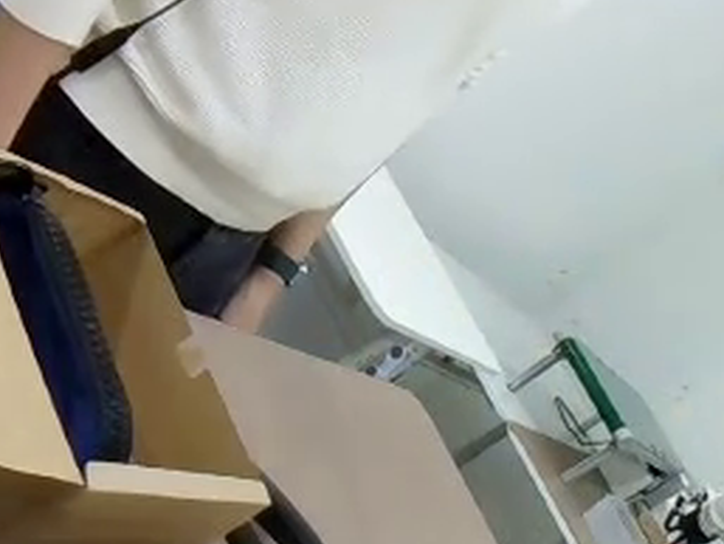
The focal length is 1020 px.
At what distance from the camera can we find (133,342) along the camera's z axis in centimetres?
69.4

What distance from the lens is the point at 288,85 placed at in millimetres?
875

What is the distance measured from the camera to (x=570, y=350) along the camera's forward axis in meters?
2.210

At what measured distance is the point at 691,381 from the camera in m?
3.321

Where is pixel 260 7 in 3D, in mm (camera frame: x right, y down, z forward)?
(-85, -222, 834)

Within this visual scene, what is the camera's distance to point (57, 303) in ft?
1.885

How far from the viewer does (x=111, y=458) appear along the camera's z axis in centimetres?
54.5

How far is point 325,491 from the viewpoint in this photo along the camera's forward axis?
931 mm

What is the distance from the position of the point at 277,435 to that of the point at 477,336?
3.542ft

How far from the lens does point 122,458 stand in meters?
0.555

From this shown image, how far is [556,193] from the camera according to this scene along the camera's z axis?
3168 mm

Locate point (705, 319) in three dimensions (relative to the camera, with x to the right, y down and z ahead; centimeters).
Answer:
(117.2, 14.4, 336.3)

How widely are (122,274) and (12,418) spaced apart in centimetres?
25.9

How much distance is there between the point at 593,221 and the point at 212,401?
2.863 m

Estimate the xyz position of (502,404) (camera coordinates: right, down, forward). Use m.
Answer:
(0.293, 0.273, 2.103)

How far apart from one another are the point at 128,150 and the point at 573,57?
2.046 metres

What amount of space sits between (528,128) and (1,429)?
101.34 inches
